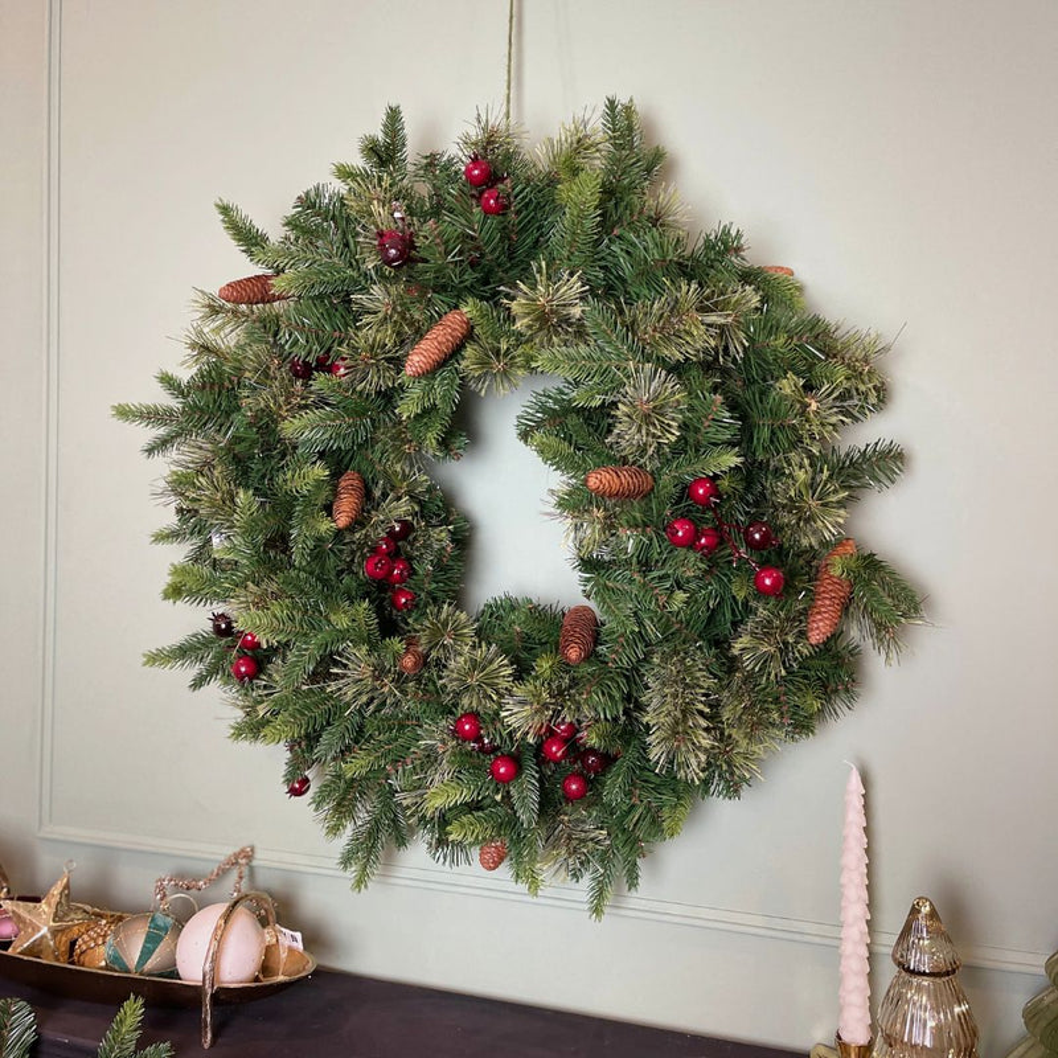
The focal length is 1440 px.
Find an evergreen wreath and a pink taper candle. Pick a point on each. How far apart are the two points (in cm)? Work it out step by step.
Evergreen wreath: at (638, 503), depth ≈ 109.1 cm
Pink taper candle: at (853, 921), depth ≈ 112.4 cm
Difference across the image ≈ 36.7 cm
Depth difference = 112.4 − 109.1 = 3.3 cm
Distance = √(difference across the image² + depth difference²) = √(36.7² + 3.3²) = 36.8 cm
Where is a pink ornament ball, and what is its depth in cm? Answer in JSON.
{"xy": [230, 948], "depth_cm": 120.8}
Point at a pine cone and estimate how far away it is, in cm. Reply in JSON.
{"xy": [829, 595], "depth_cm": 109.5}
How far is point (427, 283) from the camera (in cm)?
114.1
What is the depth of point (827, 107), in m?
1.186
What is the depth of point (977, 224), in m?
1.157
